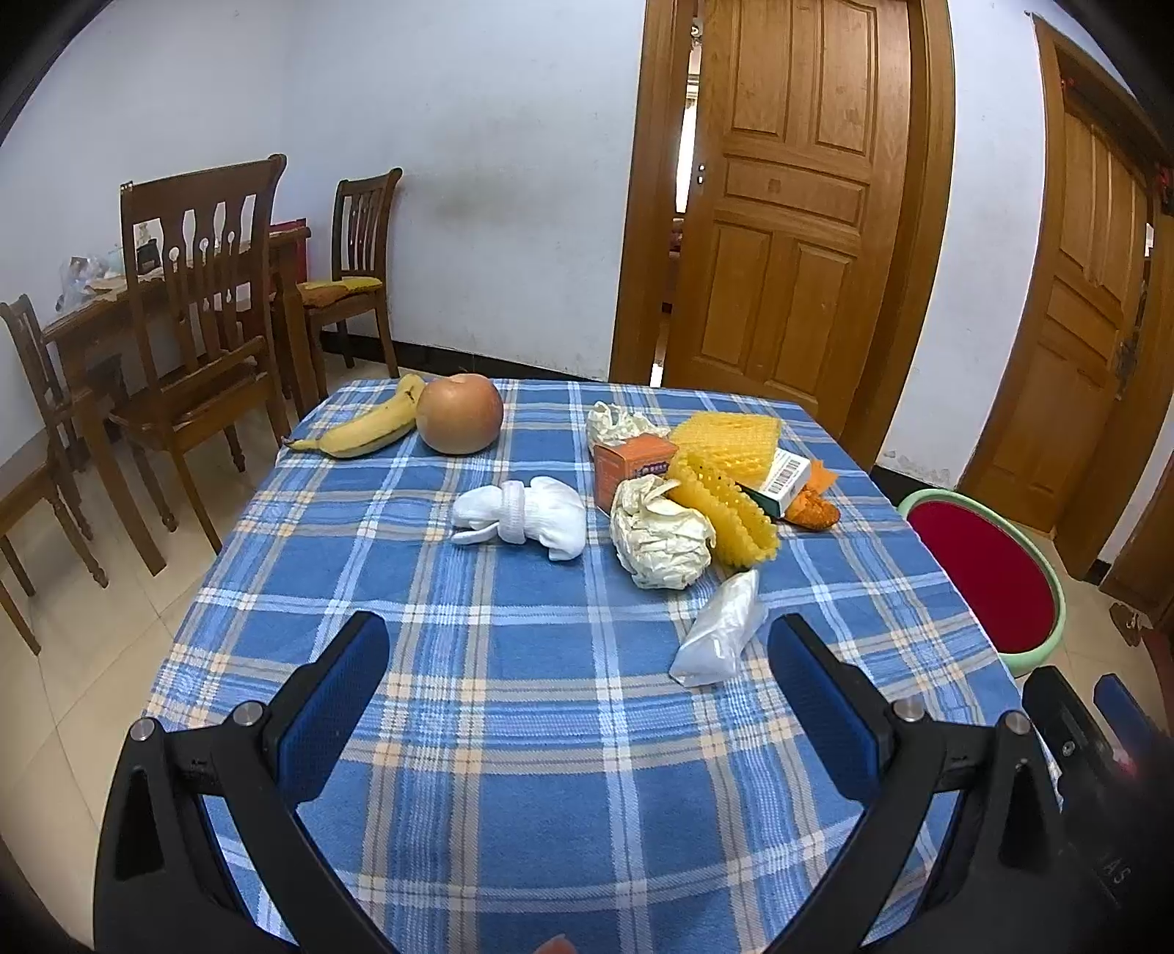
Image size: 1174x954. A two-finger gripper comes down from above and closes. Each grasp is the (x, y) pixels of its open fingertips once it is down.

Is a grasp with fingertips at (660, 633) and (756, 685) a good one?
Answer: Yes

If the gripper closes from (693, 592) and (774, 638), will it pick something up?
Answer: No

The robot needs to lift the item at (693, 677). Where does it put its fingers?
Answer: [[671, 636], [748, 677]]

